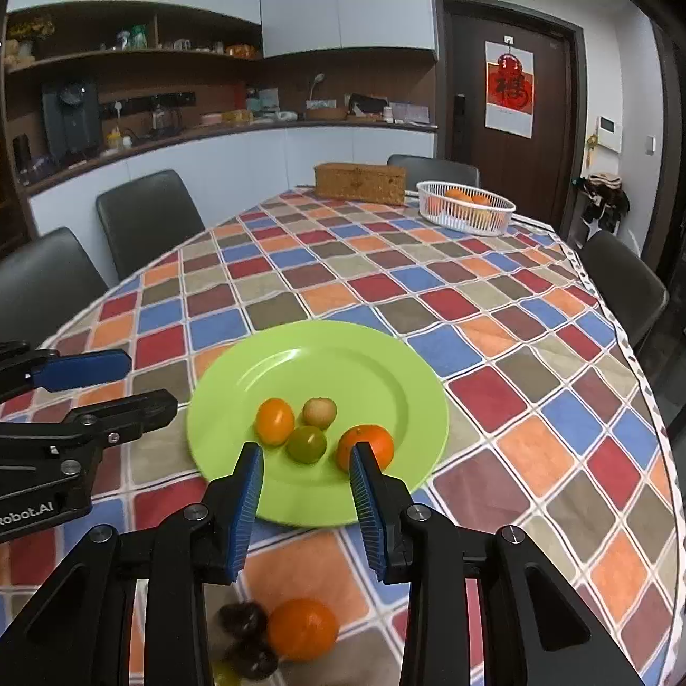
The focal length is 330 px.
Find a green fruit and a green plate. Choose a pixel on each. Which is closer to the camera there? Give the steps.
Green fruit: at (308, 444), depth ~ 23.3 cm
Green plate: at (375, 379), depth ~ 30.4 cm
Depths: 23.3 < 30.4
Closer to the camera: green fruit
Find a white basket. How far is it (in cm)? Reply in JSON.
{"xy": [469, 218], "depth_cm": 63.2}
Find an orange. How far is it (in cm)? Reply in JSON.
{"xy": [302, 627], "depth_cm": 13.1}
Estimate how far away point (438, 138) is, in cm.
149.1
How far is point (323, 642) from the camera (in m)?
0.126
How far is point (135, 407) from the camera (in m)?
0.126
